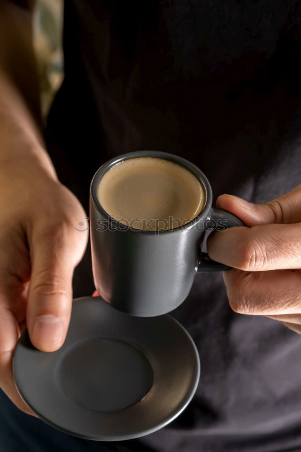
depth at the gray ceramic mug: 13.1 in.
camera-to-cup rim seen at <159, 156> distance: 14.4 in.
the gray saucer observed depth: 16.0 in.
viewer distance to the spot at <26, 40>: 19.9 in.
